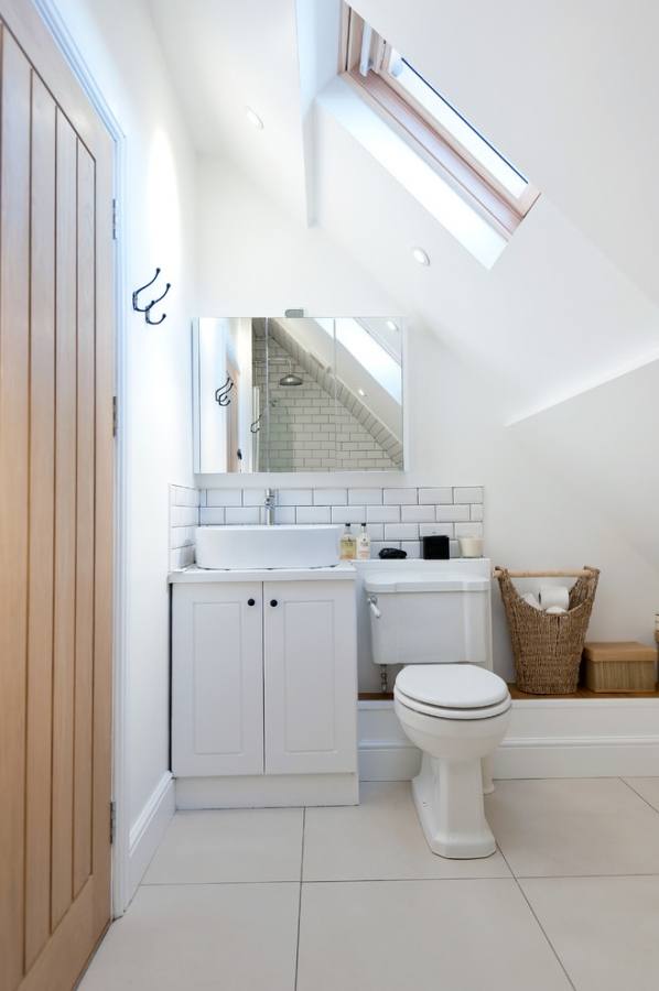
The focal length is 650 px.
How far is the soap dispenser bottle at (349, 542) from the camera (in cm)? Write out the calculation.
Opposite edges: (348, 523), (348, 561)
True span ~ 16.4 cm
Span in the image = 561 - 523 = 38 px
Depth = focal length * true span / span in the image = 650 * 16.4 / 38 = 280.5 cm
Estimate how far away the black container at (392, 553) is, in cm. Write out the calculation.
Opposite edges: (378, 554), (407, 554)
True span ~ 12.6 cm
Span in the image = 407 - 378 = 29 px
Depth = focal length * true span / span in the image = 650 * 12.6 / 29 = 282.4 cm
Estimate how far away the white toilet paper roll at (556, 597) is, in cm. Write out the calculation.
Opposite edges: (538, 598), (569, 598)
True span ~ 12.8 cm
Span in the image = 569 - 538 = 31 px
Depth = focal length * true span / span in the image = 650 * 12.8 / 31 = 268.4 cm
